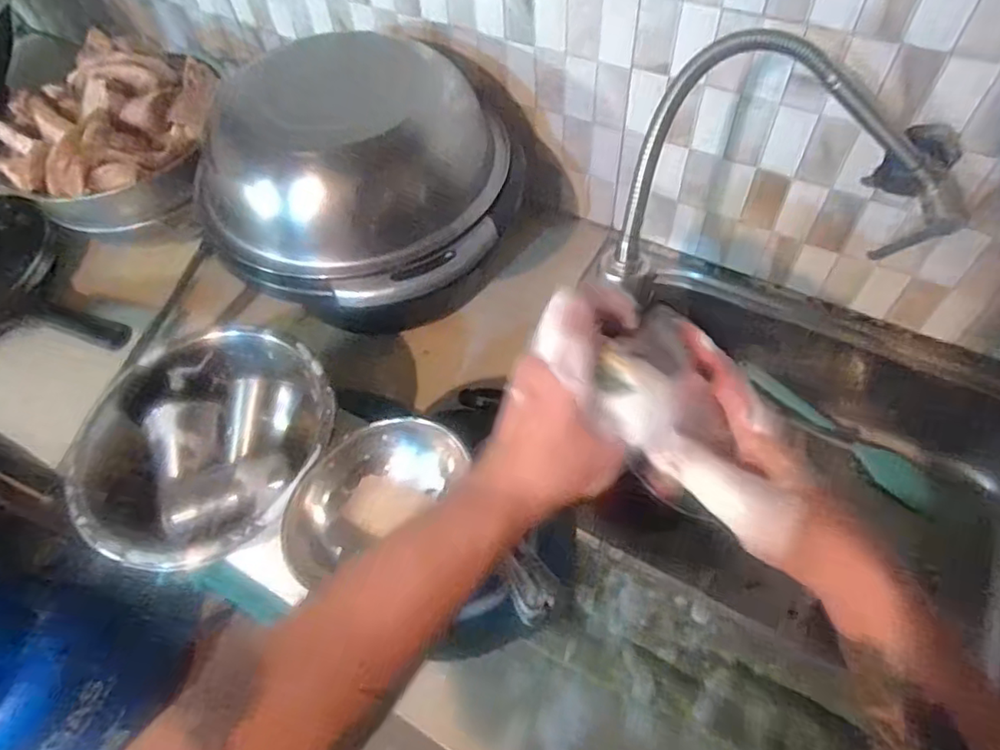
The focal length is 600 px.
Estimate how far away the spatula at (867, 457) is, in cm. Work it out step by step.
Edges: (744, 369), (933, 496)
Actual size ≈ 29.0 cm
Size in the image = sqrt((933 - 744)^2 + (496 - 369)^2) = 228 px
Depth = focal length * actual size / size in the image = 600 * 29.0 / 228 = 76.3 cm
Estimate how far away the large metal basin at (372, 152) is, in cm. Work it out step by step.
Edges: (197, 165), (512, 165)
Actual size ≈ 33.0 cm
Size in the image = 512 - 197 = 315 px
Depth = focal length * actual size / size in the image = 600 * 33.0 / 315 = 62.9 cm
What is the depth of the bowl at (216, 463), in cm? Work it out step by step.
Edges: (272, 332), (117, 563)
Actual size ≈ 28.0 cm
Size in the image = sqrt((272 - 117)^2 + (563 - 332)^2) = 278 px
Depth = focal length * actual size / size in the image = 600 * 28.0 / 278 = 60.4 cm
